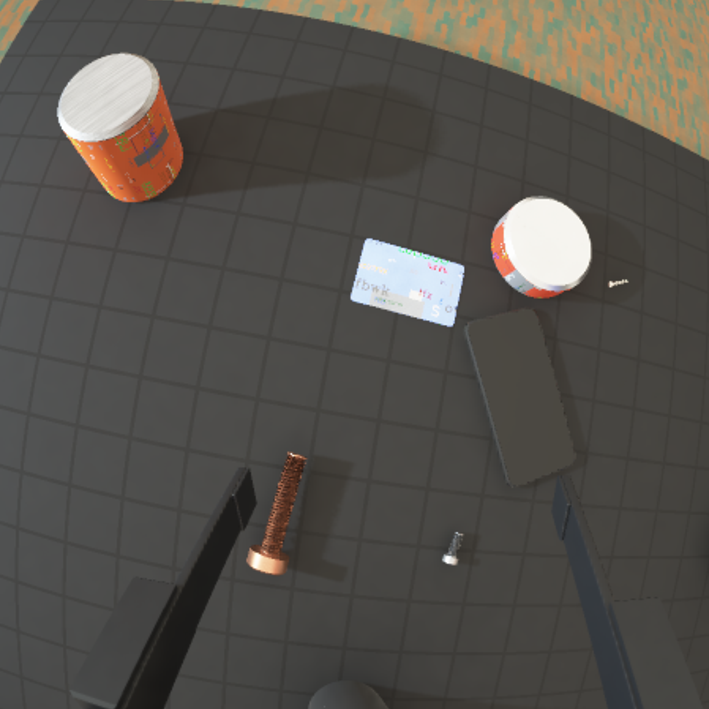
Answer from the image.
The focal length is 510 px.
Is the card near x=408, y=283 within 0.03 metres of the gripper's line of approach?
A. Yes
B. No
A. Yes
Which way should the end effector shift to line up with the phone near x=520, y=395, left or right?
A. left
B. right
B. right
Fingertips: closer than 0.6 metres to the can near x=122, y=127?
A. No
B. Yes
B. Yes
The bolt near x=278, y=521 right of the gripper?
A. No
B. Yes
A. No
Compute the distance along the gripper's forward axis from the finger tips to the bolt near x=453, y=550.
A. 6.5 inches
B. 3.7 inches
A. 6.5 inches
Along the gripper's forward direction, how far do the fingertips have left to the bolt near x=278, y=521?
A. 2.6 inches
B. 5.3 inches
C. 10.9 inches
B. 5.3 inches
